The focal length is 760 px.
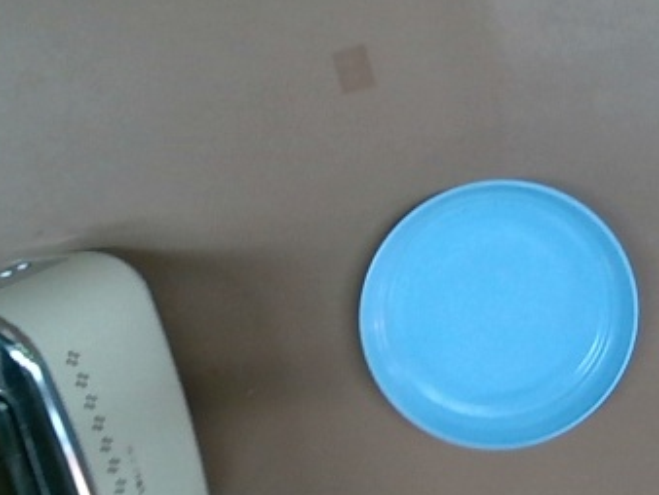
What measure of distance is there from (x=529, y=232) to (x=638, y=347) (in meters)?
0.125

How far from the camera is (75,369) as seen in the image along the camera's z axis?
42.5 cm

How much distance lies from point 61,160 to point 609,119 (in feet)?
1.280

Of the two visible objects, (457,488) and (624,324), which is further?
(457,488)

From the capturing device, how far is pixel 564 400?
54.2cm

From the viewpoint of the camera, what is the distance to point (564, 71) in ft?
1.689

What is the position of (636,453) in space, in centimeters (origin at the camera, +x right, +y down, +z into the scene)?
(23.8, 16.0, 55.8)

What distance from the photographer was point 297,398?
0.577 m

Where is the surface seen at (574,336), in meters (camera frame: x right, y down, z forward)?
(0.180, 0.065, 0.537)

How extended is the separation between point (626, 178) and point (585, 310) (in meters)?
0.100

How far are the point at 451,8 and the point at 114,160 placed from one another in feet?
0.854

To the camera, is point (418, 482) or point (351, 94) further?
point (418, 482)

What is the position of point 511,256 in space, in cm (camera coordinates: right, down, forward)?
(13.1, 0.6, 53.2)

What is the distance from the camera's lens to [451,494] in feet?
1.897

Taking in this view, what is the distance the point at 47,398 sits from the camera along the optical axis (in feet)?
1.309

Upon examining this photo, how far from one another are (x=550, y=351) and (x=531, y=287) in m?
0.051

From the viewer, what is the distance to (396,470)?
0.579 metres

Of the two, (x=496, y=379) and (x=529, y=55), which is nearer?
(x=529, y=55)

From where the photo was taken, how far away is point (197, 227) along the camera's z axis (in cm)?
56.1

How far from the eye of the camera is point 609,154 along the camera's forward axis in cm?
52.1
